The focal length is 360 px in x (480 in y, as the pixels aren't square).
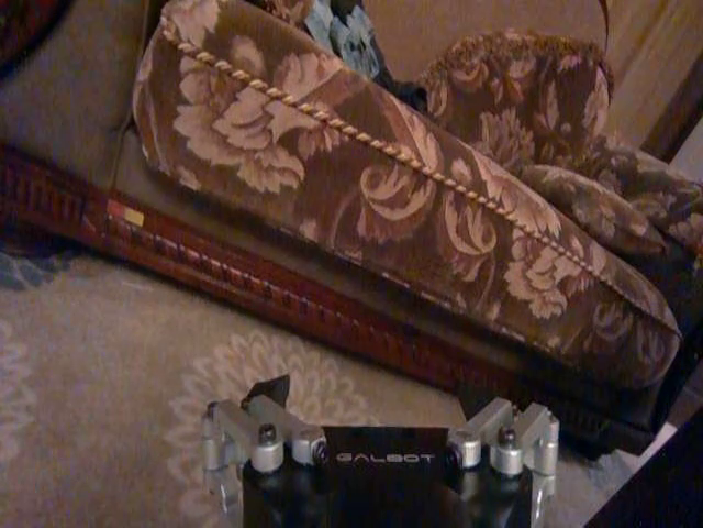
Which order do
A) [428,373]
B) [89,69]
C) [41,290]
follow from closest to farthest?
1. [89,69]
2. [41,290]
3. [428,373]

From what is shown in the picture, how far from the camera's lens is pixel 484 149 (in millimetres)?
1234

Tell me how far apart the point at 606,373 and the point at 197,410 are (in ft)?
3.018

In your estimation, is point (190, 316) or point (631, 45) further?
point (631, 45)

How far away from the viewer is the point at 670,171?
46.48 inches

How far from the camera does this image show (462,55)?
118.3 cm

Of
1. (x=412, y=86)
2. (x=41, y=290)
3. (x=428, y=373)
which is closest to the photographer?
(x=41, y=290)

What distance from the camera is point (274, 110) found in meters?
0.521

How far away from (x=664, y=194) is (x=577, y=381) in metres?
0.566

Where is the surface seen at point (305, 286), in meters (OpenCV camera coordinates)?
(-0.104, 0.029, 0.732)

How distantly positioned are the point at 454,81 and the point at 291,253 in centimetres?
79.2

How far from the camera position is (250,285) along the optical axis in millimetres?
701

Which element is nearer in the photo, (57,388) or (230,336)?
(57,388)

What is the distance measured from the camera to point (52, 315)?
0.590m

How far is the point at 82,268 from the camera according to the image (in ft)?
2.240

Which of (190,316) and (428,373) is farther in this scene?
(428,373)

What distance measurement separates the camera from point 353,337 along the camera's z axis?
31.06 inches

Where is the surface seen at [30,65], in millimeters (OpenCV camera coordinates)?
(-464, -215, 504)

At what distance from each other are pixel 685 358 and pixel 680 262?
0.733 ft

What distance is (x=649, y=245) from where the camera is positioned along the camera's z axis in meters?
0.977

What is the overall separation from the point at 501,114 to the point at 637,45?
1859mm

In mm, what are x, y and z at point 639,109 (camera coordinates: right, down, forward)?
(1981, -828, 2476)

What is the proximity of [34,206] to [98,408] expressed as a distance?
0.271m
